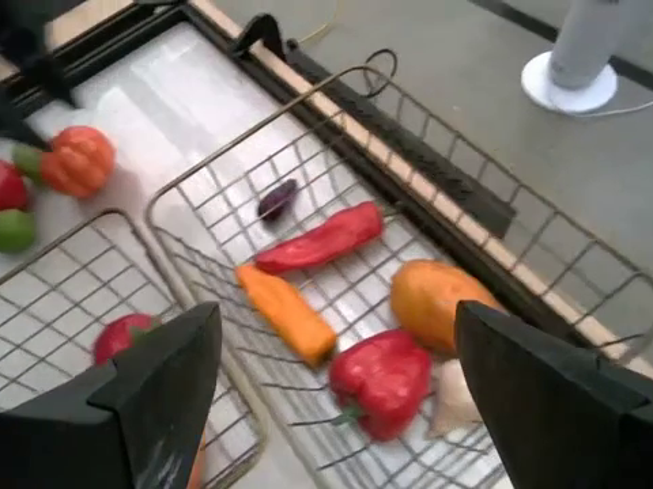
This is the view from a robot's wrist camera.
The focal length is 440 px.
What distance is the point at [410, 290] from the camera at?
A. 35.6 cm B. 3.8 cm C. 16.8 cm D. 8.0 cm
A.
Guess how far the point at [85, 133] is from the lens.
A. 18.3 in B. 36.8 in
A.
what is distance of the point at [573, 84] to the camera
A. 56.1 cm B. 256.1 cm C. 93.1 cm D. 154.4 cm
D.
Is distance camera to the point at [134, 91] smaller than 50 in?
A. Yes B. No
A.
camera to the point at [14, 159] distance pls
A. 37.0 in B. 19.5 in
B.
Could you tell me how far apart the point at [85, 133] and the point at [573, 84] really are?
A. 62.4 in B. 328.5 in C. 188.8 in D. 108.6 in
A.
